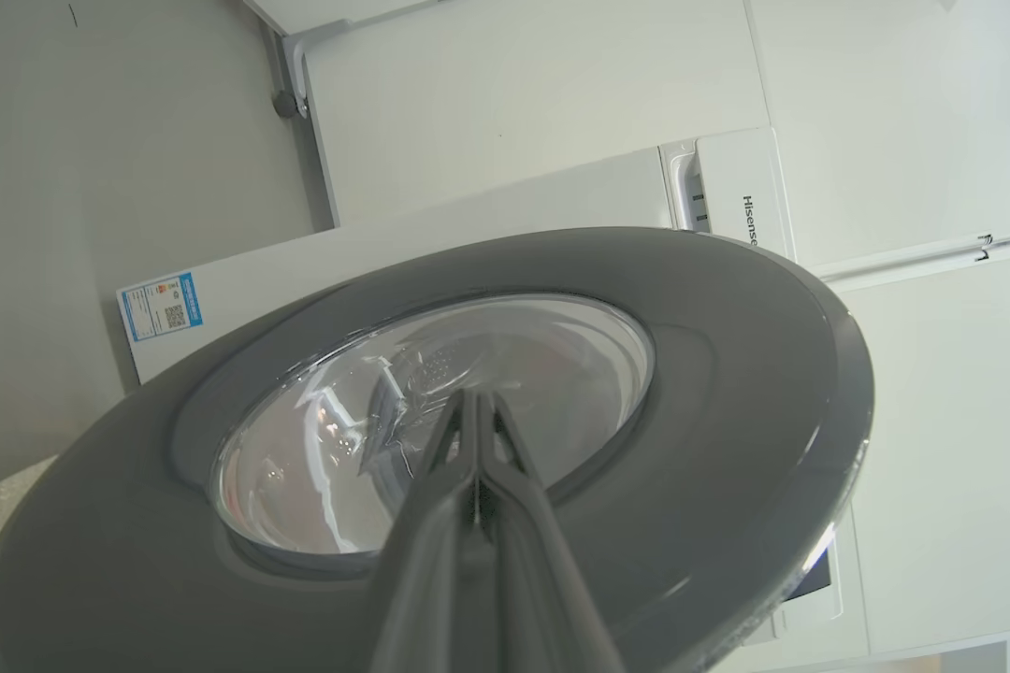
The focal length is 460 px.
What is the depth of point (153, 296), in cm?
55.1
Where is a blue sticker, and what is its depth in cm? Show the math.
Position in the image: (161, 305)
Endpoints: (125, 316), (196, 297)
Size in the image = √((196 - 125)² + (316 - 297)²) = 73 px
Real size ≈ 8.8 cm
Depth = focal length · real size / size in the image = 460 · 8.8 / 73 = 55.5 cm
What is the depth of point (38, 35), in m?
0.441
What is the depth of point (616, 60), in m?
0.974
